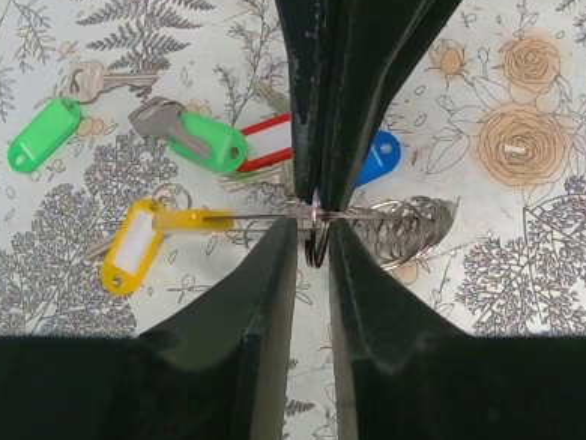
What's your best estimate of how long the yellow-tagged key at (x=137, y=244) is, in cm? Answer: 5 cm
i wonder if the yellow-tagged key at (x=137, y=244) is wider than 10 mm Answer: Yes
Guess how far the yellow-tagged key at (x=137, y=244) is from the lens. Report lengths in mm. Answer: 281 mm
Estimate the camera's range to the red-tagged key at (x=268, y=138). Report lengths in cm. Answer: 29 cm
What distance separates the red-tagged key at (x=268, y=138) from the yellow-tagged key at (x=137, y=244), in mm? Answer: 81 mm
